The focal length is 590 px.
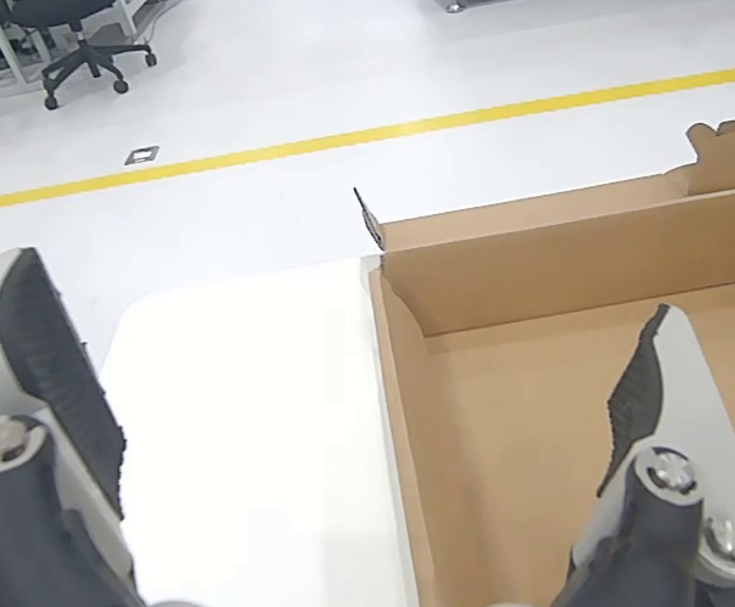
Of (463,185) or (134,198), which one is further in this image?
(134,198)

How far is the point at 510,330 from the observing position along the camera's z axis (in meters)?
0.403

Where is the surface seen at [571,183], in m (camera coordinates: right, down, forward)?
(0.611, -0.361, 1.745)

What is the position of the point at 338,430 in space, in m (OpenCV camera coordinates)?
(-0.018, 0.080, 0.375)

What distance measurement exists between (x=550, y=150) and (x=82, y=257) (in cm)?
156.4

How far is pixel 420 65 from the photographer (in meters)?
2.478

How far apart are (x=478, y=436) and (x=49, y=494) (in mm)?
296

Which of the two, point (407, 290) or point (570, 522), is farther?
point (407, 290)

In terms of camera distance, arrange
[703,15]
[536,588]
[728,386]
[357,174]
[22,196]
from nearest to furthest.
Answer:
[536,588] → [728,386] → [357,174] → [22,196] → [703,15]

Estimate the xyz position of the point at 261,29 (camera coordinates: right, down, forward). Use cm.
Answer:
(-59.0, -152.3, 313.6)

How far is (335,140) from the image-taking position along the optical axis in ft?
7.011

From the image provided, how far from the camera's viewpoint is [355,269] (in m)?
0.490

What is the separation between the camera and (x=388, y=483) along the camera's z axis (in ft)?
1.123

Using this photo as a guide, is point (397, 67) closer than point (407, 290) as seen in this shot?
No

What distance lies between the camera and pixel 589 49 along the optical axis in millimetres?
2363

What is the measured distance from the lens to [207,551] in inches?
12.84

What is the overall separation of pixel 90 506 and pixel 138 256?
1867 millimetres

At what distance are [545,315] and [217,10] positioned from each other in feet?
12.424

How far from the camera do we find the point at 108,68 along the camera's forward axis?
2.871m

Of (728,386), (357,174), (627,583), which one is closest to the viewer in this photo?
(627,583)

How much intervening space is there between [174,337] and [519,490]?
10.99 inches

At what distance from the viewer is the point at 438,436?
12.38 inches

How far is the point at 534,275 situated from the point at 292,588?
0.243 m
